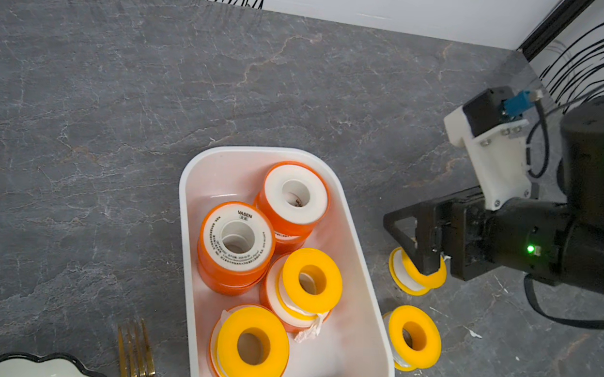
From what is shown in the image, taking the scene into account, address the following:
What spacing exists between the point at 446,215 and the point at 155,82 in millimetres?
368

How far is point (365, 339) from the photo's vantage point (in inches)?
11.44

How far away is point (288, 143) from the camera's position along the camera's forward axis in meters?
0.441

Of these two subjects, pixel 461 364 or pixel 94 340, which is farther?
pixel 461 364

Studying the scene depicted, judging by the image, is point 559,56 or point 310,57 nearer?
point 310,57

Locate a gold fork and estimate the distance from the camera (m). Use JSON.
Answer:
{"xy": [136, 372], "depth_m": 0.244}

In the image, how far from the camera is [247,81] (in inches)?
18.67

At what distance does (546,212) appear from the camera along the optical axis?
0.905 feet

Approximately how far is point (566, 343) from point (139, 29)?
0.677 m

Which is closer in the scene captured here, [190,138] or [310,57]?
[190,138]

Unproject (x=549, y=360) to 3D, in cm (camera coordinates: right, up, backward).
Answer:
(28.9, -19.3, -40.9)

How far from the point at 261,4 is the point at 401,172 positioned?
0.365m

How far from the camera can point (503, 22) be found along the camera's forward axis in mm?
771

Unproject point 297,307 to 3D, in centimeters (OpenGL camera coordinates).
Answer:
(-0.5, -9.8, -27.8)

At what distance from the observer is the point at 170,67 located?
17.19 inches

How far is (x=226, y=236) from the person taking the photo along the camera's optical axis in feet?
0.980

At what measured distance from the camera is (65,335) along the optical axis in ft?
0.793

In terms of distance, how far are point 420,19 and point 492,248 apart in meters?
0.540
